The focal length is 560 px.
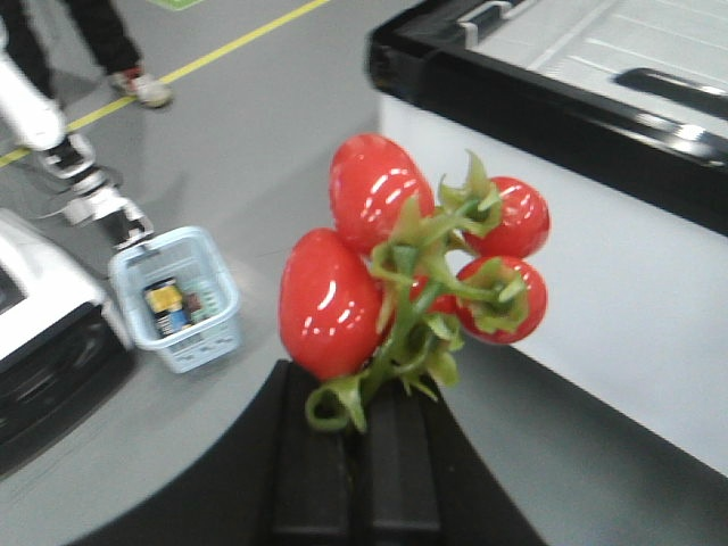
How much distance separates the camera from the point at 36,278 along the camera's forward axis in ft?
4.12

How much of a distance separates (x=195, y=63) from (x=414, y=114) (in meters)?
2.04

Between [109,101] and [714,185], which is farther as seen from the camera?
[109,101]

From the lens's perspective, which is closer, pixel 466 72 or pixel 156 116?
pixel 466 72

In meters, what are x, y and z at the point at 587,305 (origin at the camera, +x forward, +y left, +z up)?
(0.849, -0.356, -0.086)

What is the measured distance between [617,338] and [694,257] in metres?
0.20

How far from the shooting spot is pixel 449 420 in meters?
0.10

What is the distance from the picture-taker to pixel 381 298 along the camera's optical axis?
0.356ft

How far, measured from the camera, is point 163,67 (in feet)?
8.60

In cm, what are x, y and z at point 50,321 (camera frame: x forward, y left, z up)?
(121.6, 64.0, -15.7)

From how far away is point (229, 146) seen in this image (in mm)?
2155

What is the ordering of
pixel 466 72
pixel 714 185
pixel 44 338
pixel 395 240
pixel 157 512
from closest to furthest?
pixel 157 512, pixel 395 240, pixel 714 185, pixel 466 72, pixel 44 338

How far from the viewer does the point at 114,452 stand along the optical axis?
130.5 cm

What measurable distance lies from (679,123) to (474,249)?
64.4 cm

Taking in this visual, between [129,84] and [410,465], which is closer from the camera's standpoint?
[410,465]

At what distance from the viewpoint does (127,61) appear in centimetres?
224.8

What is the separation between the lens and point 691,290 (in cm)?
72.0

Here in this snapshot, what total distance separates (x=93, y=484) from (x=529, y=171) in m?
1.14

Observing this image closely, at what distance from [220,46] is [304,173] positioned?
3.630ft

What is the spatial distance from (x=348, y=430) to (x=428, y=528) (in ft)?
0.08

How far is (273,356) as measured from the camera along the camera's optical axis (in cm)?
144.6

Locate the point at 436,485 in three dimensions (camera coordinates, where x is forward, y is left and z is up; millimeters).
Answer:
(84, -13, -35)

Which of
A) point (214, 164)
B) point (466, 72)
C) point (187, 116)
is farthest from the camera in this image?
point (187, 116)
